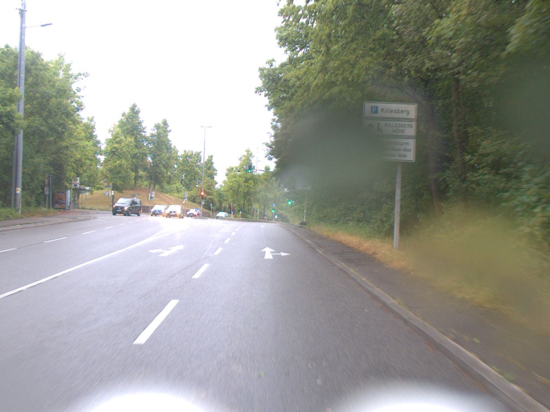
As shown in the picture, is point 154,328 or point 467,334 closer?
point 467,334

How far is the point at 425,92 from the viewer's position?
19.3m

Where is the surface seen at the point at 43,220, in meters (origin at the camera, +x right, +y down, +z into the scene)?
(-14.36, 0.85, 39.01)

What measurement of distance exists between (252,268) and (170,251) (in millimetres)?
5303

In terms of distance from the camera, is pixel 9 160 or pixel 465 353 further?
pixel 9 160

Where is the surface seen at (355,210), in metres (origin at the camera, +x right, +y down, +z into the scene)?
(4.25, 0.21, 33.48)

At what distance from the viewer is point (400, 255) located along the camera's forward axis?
15.1 m

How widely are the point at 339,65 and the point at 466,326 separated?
1075 centimetres

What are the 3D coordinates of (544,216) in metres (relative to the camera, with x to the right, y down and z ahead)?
(4.18, 0.16, 9.76)

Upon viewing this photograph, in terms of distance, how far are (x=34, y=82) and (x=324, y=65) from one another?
31101 millimetres

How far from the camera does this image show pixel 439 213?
20431 millimetres

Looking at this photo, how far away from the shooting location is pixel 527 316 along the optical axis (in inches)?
309

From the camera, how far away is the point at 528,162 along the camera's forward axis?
40.8 feet

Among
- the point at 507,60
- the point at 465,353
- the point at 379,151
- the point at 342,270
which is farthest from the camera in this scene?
the point at 379,151

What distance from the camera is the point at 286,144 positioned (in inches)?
1328

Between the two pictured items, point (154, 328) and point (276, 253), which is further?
point (276, 253)

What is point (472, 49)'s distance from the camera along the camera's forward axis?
12.7m

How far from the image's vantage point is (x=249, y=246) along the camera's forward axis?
22.2 meters

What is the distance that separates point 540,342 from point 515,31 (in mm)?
4600

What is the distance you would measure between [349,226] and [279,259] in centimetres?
940

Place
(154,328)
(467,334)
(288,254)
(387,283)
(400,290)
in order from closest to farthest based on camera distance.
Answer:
(467,334)
(154,328)
(400,290)
(387,283)
(288,254)

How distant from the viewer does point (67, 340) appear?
686 cm

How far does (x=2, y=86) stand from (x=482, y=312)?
136 feet
